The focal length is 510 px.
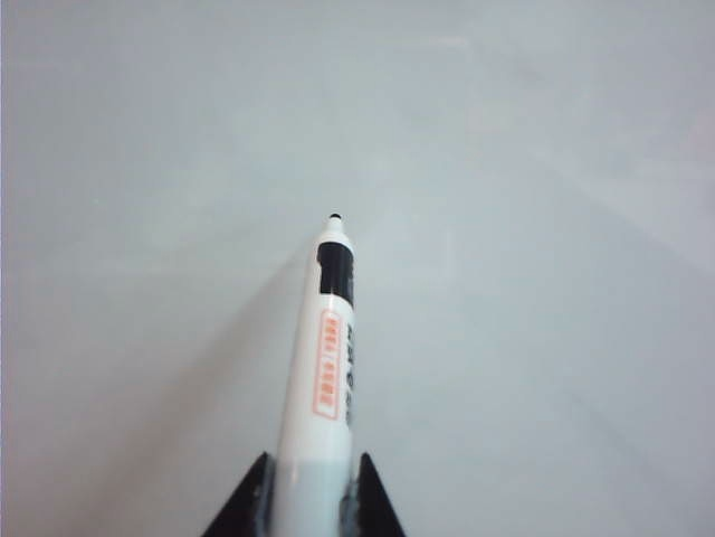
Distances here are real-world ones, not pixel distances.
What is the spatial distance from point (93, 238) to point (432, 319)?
0.18 m

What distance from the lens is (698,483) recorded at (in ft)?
0.88

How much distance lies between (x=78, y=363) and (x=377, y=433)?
0.568ft

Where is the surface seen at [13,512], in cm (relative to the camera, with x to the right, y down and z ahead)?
(-22.1, 15.5, 31.9)

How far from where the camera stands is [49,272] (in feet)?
0.90

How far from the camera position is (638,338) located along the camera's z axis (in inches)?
9.83

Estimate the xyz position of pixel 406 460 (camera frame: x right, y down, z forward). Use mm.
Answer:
(24, 109, 287)

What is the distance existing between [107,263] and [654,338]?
0.914 feet

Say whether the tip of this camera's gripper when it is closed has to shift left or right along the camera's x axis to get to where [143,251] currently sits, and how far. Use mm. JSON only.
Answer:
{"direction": "left", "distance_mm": 105}

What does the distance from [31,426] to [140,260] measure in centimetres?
13.4

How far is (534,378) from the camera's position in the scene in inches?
10.30

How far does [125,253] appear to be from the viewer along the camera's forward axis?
26.6cm

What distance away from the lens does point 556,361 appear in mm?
258

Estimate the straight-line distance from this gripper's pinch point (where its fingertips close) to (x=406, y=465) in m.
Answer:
0.21

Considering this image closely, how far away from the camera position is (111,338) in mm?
281

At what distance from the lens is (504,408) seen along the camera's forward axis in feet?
0.88

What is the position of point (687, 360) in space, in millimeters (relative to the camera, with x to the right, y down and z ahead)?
(157, 46, 248)

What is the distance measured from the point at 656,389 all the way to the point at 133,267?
27.4 cm

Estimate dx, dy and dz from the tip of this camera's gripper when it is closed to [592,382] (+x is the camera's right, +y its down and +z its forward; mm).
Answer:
(125, 21, 162)

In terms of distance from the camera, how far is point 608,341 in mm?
252

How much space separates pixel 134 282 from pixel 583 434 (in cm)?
25.0
